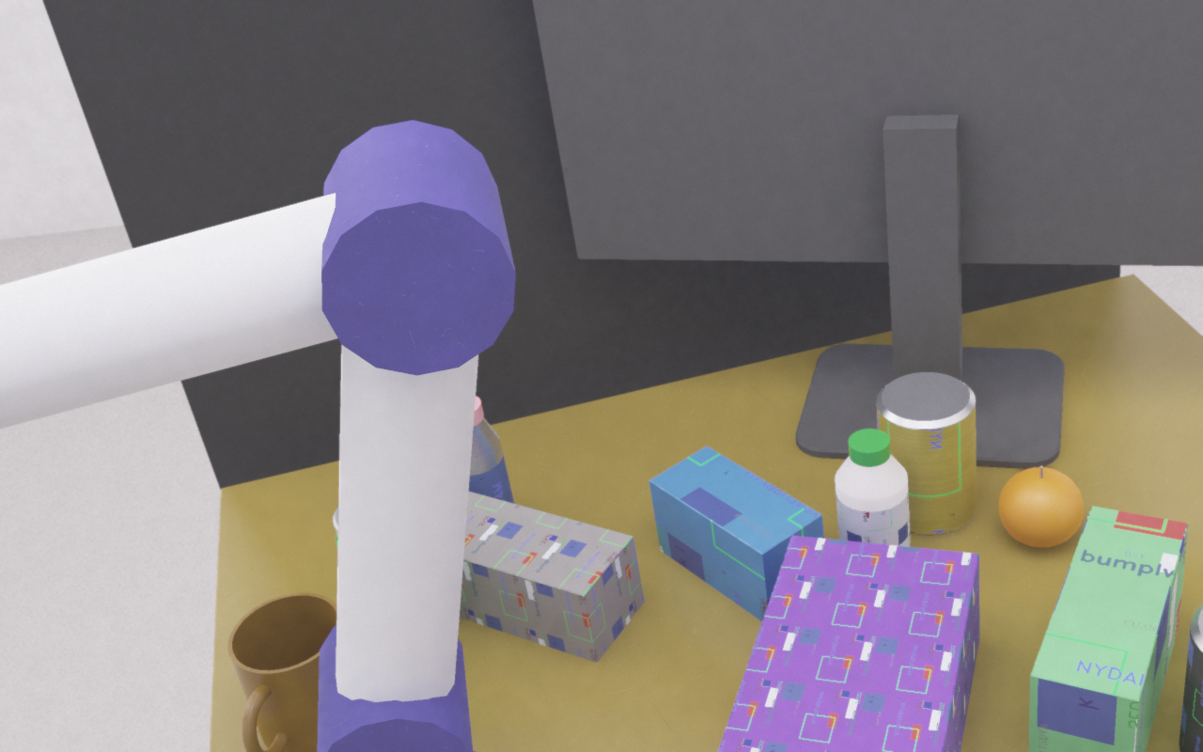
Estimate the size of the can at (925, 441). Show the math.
Real size ≈ 12.6 cm
Edge pixels: (925, 372), (927, 534)
Apparent size = √((927 − 925)² + (534 − 372)²) = 162 px
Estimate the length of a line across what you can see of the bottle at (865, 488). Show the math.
Real size ≈ 5.2 cm
Edge pixels: (836, 489), (907, 487)
Apparent size = √((907 − 836)² + (489 − 487)²) = 71 px
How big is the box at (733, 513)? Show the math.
Real size ≈ 9.4 cm
Edge pixels: (692, 573), (759, 477)
Apparent size = √((759 − 692)² + (573 − 477)²) = 117 px
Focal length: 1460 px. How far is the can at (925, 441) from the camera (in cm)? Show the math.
Distance = focal length × real size ÷ apparent size = 1460 × 12.6 ÷ 162 = 113.6 cm
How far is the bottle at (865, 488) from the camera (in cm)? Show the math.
Distance = focal length × real size ÷ apparent size = 1460 × 5.2 ÷ 71 = 106.9 cm
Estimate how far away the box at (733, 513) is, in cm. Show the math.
Distance = focal length × real size ÷ apparent size = 1460 × 9.4 ÷ 117 = 117.3 cm
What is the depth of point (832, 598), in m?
0.981
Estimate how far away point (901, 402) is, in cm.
110.7
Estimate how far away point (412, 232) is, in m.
0.667
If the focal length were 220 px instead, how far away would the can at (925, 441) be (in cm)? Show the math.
Distance = focal length × real size ÷ apparent size = 220 × 12.6 ÷ 162 = 17.1 cm
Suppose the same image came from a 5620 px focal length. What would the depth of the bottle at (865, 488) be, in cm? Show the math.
Distance = focal length × real size ÷ apparent size = 5620 × 5.2 ÷ 71 = 411.6 cm
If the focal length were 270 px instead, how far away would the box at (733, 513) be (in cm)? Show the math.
Distance = focal length × real size ÷ apparent size = 270 × 9.4 ÷ 117 = 21.7 cm
